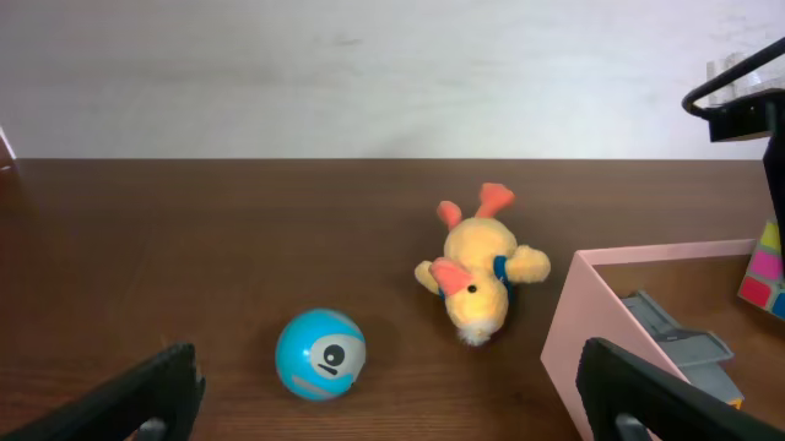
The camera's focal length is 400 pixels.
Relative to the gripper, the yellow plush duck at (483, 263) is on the right.
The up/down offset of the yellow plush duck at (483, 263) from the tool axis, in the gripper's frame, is 0.10 m down.
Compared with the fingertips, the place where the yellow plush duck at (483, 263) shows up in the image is higher.
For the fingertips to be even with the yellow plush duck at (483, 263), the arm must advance 0.21 m.
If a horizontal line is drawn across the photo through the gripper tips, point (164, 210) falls above it.
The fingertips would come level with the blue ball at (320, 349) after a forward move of 0.11 m.
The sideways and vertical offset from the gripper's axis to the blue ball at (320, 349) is 0.04 m to the left and 0.10 m down.
